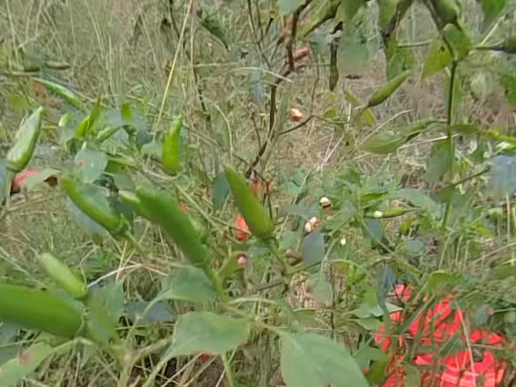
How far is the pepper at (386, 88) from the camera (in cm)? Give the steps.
Endpoints: (367, 107), (408, 71)
Physical size ≈ 5.1 cm
Size in the image = √((408 − 367)² + (107 − 71)²) = 55 px
Focal length ≈ 400 px
Distance = focal length × physical size ÷ size in the image = 400 × 5.1 ÷ 55 = 37.1 cm
